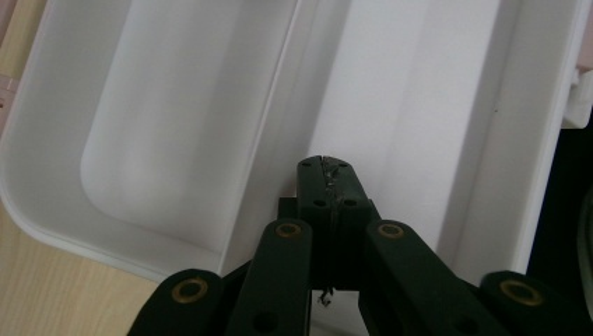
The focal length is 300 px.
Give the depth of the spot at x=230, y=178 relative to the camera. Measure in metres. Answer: The depth is 0.185 metres.
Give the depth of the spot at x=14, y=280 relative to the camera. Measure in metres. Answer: The depth is 0.232 metres.
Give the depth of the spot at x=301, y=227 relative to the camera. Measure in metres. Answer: The depth is 0.075 metres.
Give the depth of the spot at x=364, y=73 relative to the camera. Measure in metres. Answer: The depth is 0.176 metres.
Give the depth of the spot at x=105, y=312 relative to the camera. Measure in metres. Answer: The depth is 0.225 metres.
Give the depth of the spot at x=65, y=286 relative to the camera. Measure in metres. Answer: The depth is 0.228 metres.
